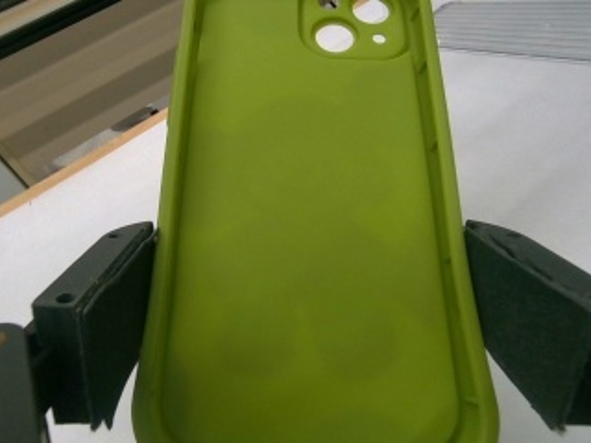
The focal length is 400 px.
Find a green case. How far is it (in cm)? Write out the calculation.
Position in the image: (314, 346)
Opposite edges: (159, 221), (460, 221)
Size in the image = 460 − 159 = 301 px
Physical size ≈ 6.7 cm
Distance from the camera = focal length × physical size ÷ size in the image = 400 × 6.7 ÷ 301 = 8.9 cm
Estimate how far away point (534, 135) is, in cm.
22.6
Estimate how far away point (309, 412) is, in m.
0.080
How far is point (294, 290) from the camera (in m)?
0.089
